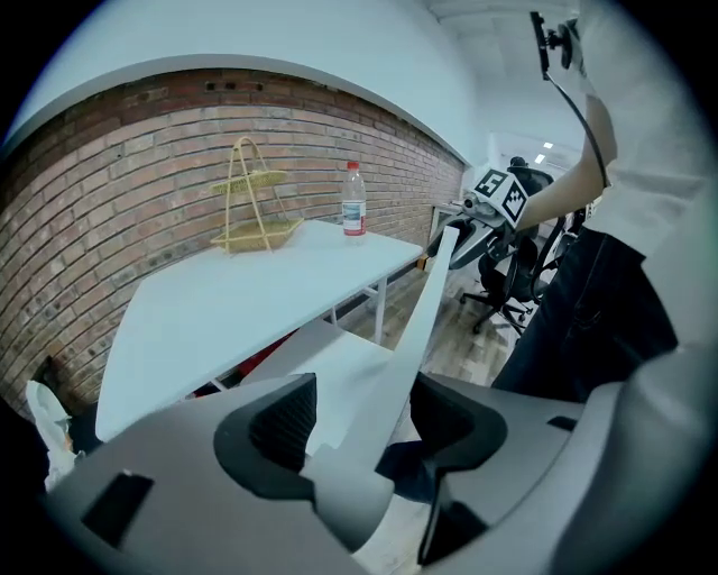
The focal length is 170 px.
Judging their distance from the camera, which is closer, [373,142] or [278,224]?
[278,224]

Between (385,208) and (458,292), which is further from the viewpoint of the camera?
(458,292)

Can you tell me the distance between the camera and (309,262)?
40.1cm

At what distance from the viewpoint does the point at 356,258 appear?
1.370 ft

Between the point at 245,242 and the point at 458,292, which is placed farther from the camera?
the point at 458,292

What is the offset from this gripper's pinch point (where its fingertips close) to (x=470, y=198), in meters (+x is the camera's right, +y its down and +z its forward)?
(0.190, -0.221, 0.145)

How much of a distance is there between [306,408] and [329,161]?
0.99 meters

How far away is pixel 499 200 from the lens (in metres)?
0.20

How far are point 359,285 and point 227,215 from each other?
0.42 meters

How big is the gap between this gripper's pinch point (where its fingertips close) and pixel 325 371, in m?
0.47

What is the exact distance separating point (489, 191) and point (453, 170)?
252.6 cm

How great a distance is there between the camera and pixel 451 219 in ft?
1.00

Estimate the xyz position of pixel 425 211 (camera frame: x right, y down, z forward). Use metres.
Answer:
(0.718, -0.874, 1.723)

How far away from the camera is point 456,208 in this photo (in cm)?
174.6

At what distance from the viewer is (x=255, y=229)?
56.1 cm

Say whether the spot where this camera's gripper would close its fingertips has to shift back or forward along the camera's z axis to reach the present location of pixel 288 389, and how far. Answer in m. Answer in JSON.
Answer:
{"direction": "back", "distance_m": 0.044}

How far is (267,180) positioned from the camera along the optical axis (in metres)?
0.39

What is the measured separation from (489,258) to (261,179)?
1.39 metres

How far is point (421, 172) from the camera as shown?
1.37 metres

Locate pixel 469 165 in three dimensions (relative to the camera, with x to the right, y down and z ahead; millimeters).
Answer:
(1714, -1975, 2061)

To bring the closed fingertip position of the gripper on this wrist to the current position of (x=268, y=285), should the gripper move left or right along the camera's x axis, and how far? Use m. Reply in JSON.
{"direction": "left", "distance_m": 0.191}

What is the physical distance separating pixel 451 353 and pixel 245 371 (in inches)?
47.10

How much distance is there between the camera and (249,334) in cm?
21.4

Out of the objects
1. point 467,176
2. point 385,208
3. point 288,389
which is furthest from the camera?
point 467,176

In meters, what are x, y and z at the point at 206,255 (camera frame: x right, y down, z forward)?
(-0.538, -0.122, 0.469)

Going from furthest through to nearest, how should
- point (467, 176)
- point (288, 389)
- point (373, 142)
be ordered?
point (467, 176), point (373, 142), point (288, 389)

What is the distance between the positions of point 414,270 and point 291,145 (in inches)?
69.40
